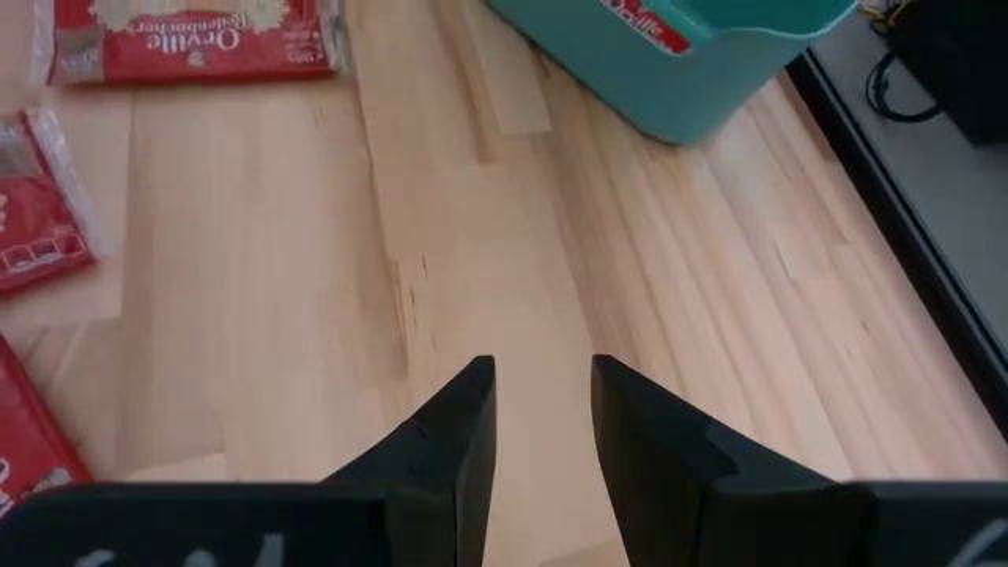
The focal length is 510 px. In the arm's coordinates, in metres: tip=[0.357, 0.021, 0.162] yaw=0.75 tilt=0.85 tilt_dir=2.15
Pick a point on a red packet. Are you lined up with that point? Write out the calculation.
Red packet: pixel (48, 235)
Spot straight below the gripper: (455, 474)
Offset right in the picture ≈ -0.215 m
Offset up in the picture ≈ 0.107 m
Picture right, in the arm's axes = (cos(yaw), sin(yaw)) = (cos(0.75), sin(0.75)) = (0.732, 0.682)
Picture up, in the arm's axes = (-sin(yaw), cos(yaw)) = (-0.682, 0.732)
Move = offset right · picture right + offset up · picture up = -0.215 · (0.732, 0.682) + 0.107 · (-0.682, 0.732) = (-0.230, -0.068) m
Target = tip + move = (0.357, 0.021) + (-0.230, -0.068) = (0.127, -0.047) m
Distance to move = √((-0.230)² + (-0.068)²) = 0.240 m
Lined up (within 0.02 m)? 0.240 ≥ 0.02, so no
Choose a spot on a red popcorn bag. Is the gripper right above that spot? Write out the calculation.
Red popcorn bag: pixel (114, 41)
Spot straight below the gripper: (455, 474)
Offset right in the picture ≈ -0.224 m
Offset up in the picture ≈ 0.241 m
Picture right, in the arm's axes = (cos(yaw), sin(yaw)) = (cos(0.75), sin(0.75)) = (0.732, 0.682)
Picture up, in the arm's axes = (-sin(yaw), cos(yaw)) = (-0.682, 0.732)
Move = offset right · picture right + offset up · picture up = -0.224 · (0.732, 0.682) + 0.241 · (-0.682, 0.732) = (-0.328, 0.024) m
Target = tip + move = (0.357, 0.021) + (-0.328, 0.024) = (0.029, 0.045) m
Distance to move = √((-0.328)² + 0.024²) = 0.329 m
Lined up (within 0.02 m)? 0.329 ≥ 0.02, so no
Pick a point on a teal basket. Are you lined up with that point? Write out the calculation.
Teal basket: pixel (673, 57)
Spot straight below the gripper: (455, 474)
Offset right in the picture ≈ 0.122 m
Offset up in the picture ≈ 0.248 m
Picture right, in the arm's axes = (cos(yaw), sin(yaw)) = (cos(0.75), sin(0.75)) = (0.732, 0.682)
Picture up, in the arm's axes = (-sin(yaw), cos(yaw)) = (-0.682, 0.732)
Move = offset right · picture right + offset up · picture up = 0.122 · (0.732, 0.682) + 0.248 · (-0.682, 0.732) = (-0.080, 0.265) m
Target = tip + move = (0.357, 0.021) + (-0.080, 0.265) = (0.277, 0.286) m
Distance to move = √((-0.080)² + 0.265²) = 0.277 m
Lined up (within 0.02 m)? 0.277 ≥ 0.02, so no
